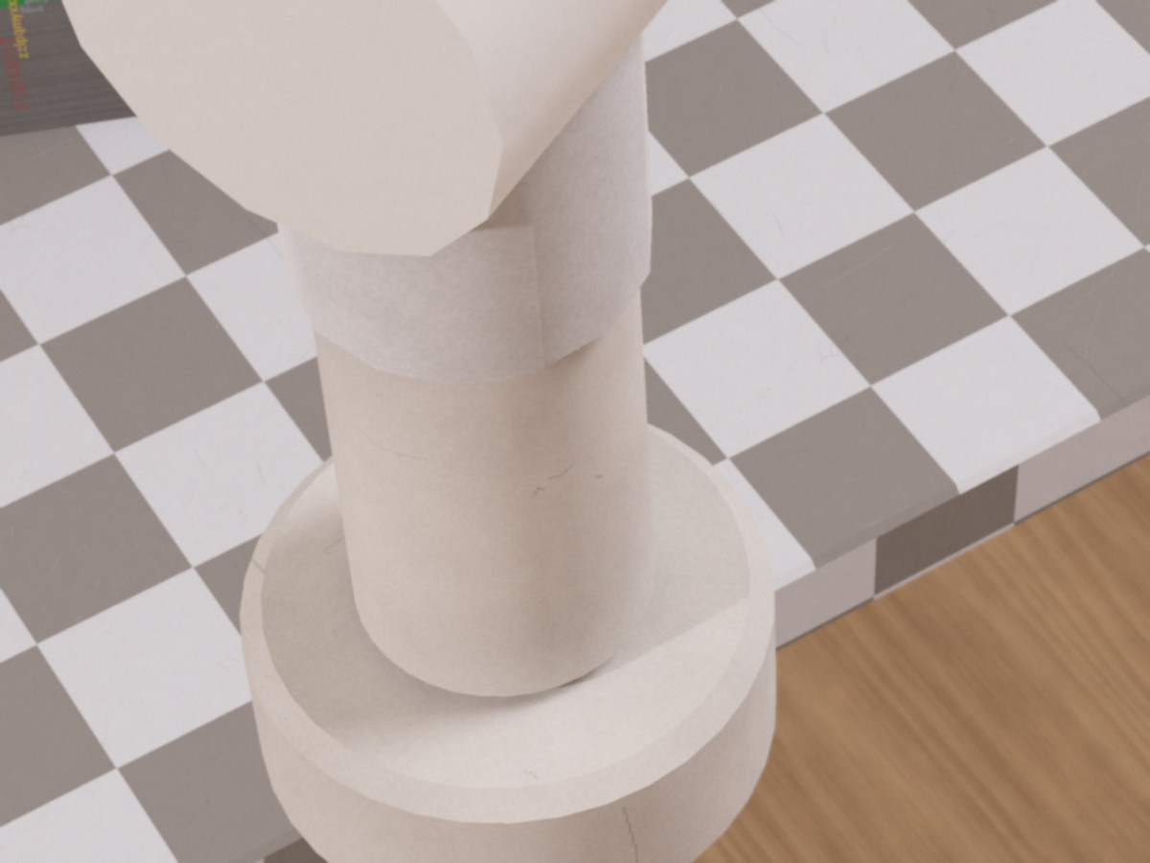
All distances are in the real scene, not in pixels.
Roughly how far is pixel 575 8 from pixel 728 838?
152.9 cm

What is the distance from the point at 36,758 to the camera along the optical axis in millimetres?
882

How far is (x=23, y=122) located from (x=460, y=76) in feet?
1.897

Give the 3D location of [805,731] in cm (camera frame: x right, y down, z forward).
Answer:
(12.1, 15.7, 199.9)

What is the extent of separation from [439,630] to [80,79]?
460 millimetres

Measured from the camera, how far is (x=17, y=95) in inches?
39.25

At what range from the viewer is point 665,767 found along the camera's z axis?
1.883 ft

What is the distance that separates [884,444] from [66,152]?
235mm

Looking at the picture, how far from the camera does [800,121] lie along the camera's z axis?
100.0 centimetres

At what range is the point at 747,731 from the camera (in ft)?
1.933

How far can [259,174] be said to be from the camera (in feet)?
1.580

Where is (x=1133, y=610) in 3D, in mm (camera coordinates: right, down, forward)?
(299, 96, 2040)

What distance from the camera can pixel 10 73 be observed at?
99.0cm

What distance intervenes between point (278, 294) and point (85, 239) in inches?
2.17

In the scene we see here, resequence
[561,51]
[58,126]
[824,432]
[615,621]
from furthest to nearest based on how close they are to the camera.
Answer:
[58,126], [824,432], [615,621], [561,51]

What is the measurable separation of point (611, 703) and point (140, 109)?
138 mm

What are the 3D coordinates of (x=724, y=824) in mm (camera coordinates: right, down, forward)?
(23, 62, 598)

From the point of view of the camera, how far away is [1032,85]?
1.005m

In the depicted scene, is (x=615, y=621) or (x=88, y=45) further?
(x=615, y=621)

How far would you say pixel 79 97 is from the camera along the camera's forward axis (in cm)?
100.1

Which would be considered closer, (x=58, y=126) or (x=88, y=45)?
(x=88, y=45)

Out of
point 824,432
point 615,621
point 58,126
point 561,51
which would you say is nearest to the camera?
point 561,51

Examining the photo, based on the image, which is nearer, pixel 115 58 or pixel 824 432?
pixel 115 58
